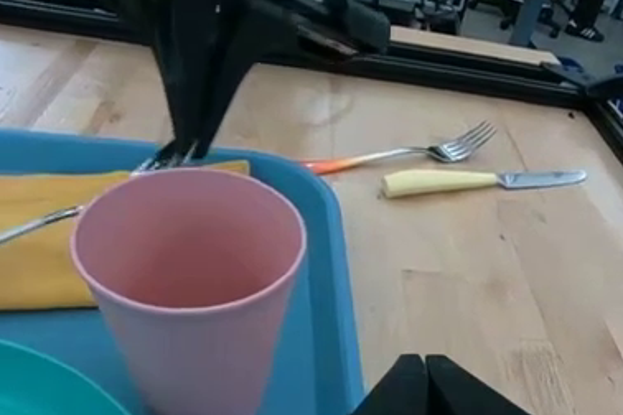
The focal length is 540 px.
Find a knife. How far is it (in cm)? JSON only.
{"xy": [411, 181], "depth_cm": 43.7}
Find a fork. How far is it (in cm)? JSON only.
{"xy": [449, 152], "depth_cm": 49.5}
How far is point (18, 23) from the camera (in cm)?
53.9
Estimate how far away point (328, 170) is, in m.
0.445
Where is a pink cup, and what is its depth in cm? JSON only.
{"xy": [192, 234], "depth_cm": 23.8}
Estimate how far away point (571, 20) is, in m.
3.634
